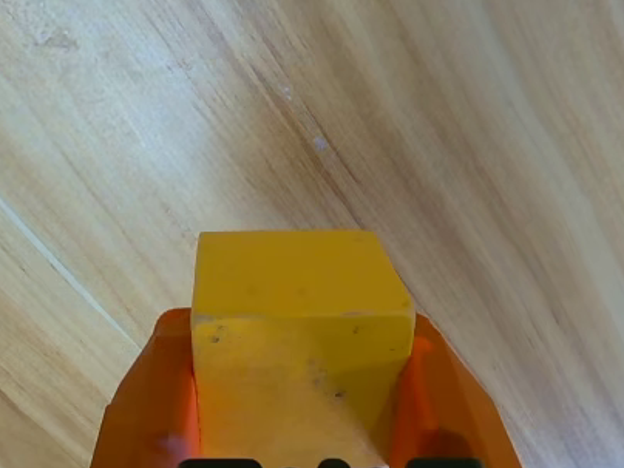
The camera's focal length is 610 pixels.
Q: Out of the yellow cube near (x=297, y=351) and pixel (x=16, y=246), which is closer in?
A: the yellow cube near (x=297, y=351)
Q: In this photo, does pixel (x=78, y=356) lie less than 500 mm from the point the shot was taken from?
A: yes
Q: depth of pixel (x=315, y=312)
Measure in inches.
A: 4.4 in
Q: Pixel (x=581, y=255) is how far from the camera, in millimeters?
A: 222 mm
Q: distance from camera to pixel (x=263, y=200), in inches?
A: 8.1 in
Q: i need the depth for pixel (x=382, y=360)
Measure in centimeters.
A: 11.8 cm
